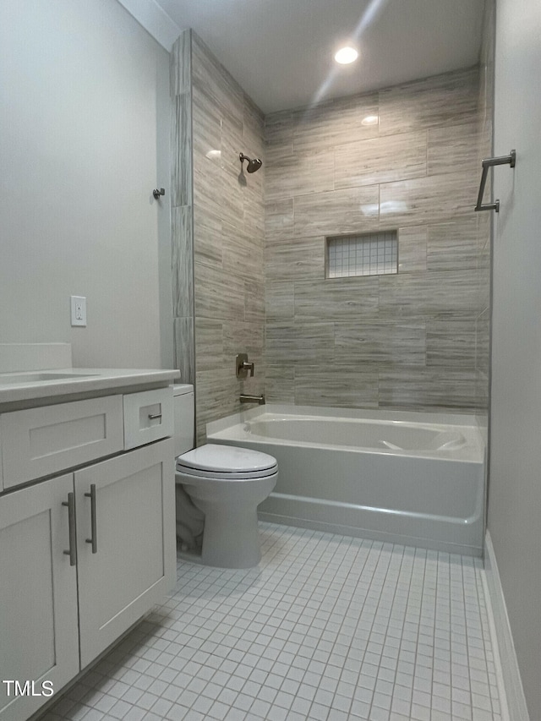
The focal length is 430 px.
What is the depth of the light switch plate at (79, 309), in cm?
167.7
